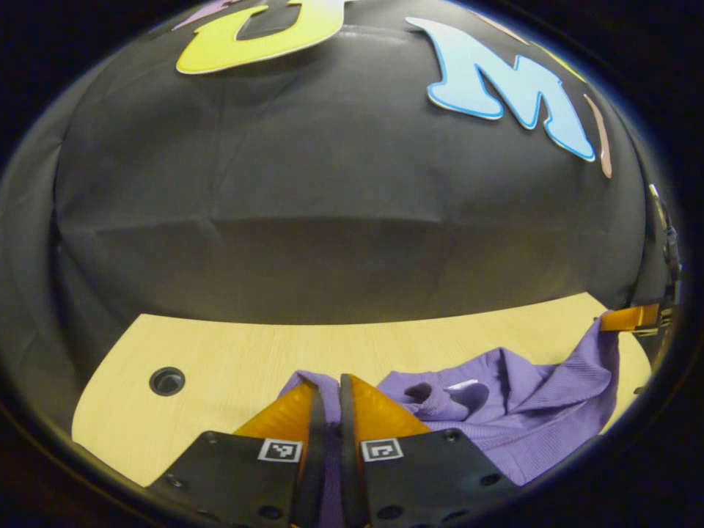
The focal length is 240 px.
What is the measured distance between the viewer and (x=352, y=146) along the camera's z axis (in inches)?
10.55

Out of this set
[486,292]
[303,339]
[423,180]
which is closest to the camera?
[423,180]

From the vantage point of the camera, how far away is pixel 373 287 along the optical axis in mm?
368

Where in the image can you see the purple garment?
(508, 411)

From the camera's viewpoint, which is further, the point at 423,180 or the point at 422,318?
the point at 422,318

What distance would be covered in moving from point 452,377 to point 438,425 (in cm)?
10.6

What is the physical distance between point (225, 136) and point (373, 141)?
0.21 metres

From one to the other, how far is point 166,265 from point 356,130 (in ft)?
1.31

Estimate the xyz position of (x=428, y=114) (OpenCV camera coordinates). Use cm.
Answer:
(10.8, -22.7, 24.2)

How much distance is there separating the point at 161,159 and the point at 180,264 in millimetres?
217

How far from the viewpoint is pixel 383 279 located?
1.184ft

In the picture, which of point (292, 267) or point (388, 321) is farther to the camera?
point (388, 321)

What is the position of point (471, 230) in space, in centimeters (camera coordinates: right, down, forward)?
(18.4, -5.8, 32.5)

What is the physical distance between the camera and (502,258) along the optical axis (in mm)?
354

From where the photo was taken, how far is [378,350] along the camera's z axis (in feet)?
1.06

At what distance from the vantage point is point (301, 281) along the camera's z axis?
1.173 ft

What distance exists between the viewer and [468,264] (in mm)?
356

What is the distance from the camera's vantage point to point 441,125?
0.25 meters

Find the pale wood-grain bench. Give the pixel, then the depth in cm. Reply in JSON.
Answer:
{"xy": [229, 367], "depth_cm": 25.7}
